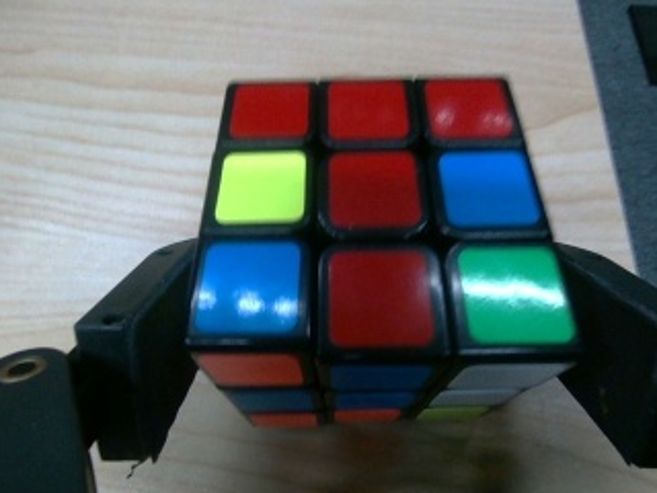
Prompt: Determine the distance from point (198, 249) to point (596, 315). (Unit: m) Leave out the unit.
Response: 0.063

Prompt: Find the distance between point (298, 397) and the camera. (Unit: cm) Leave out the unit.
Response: 7.4

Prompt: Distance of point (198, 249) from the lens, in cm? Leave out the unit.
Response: 6.2

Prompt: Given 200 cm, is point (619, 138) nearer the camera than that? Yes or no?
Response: Yes.

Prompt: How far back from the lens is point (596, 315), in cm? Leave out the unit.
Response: 7.2

